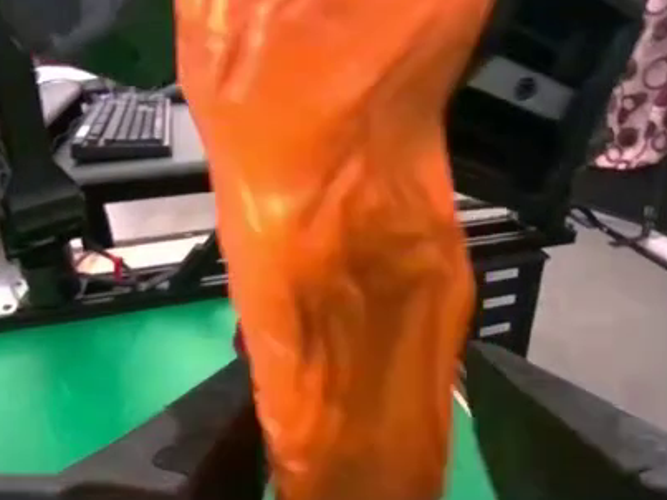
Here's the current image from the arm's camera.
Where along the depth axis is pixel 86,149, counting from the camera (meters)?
0.86 m.
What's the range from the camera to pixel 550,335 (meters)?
2.05 m.
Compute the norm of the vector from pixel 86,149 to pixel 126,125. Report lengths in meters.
0.16 m.
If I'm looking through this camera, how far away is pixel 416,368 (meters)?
0.07 m.
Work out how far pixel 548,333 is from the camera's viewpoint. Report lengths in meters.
2.06 m.
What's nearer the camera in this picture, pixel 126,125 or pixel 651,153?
Pixel 126,125.
